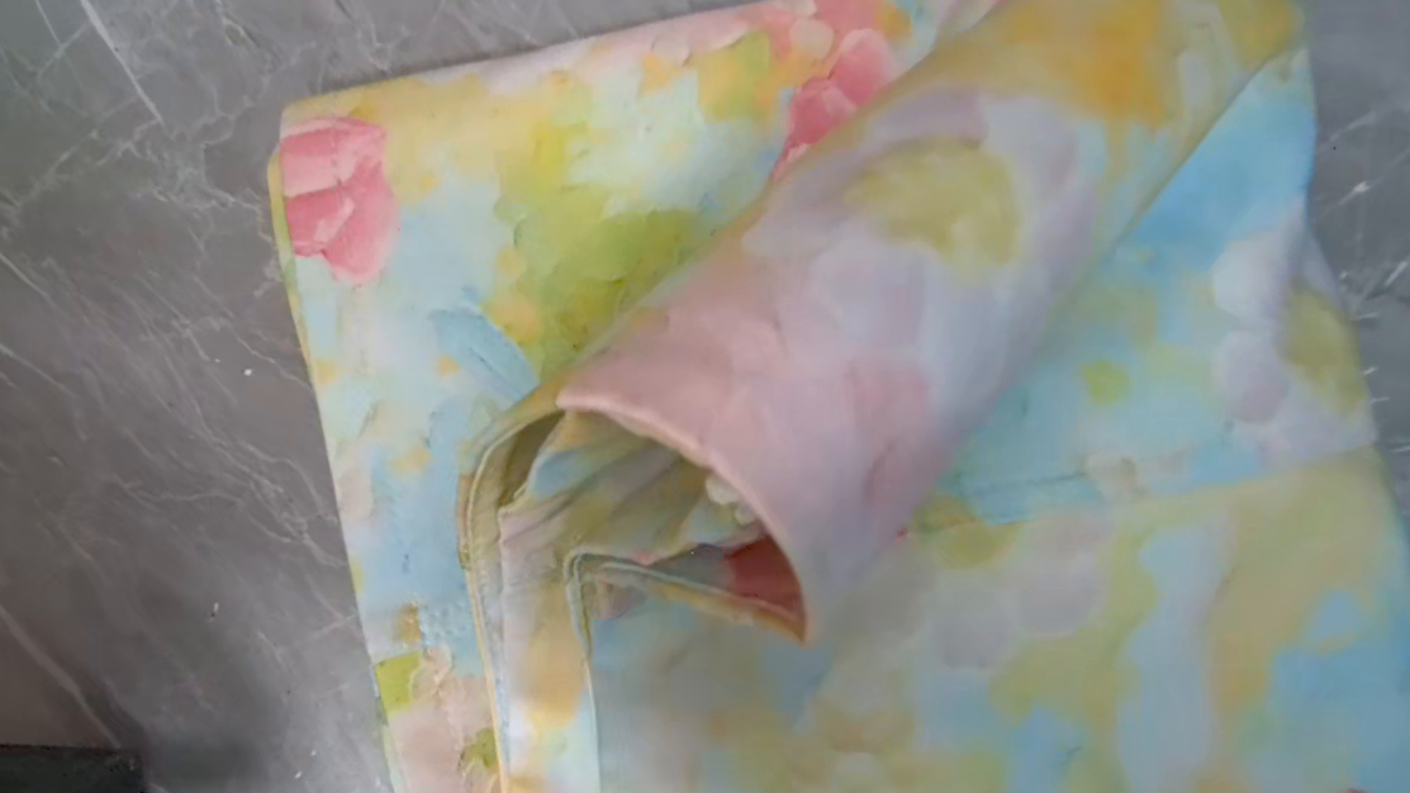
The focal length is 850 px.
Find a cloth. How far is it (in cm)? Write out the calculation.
Location: (903, 601)
Opposite edges: (381, 699), (1389, 493)
Span in the image = √((1389 − 381)² + (699 − 493)²) = 1029 px
Physical span ≈ 18.8 cm
Depth = focal length × physical span / span in the image = 850 × 18.8 / 1029 = 15.5 cm
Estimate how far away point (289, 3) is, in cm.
20.9
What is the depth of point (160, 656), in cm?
20.0
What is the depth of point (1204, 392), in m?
0.140
